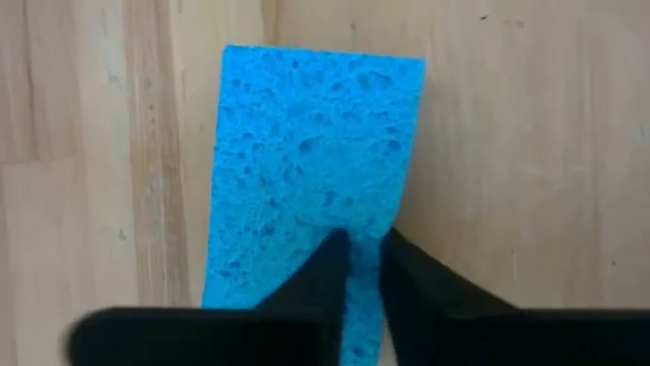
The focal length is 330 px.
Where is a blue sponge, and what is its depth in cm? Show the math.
Pixel: (319, 106)
Opposite edges: (211, 196), (396, 213)
Apparent size = √((396 − 211)² + (213 − 196)²) = 186 px
Physical size ≈ 5.2 cm
Distance from the camera = focal length × physical size / apparent size = 330 × 5.2 / 186 = 9.2 cm
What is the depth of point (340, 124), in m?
0.09
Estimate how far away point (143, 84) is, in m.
0.12
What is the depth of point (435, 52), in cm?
9.7
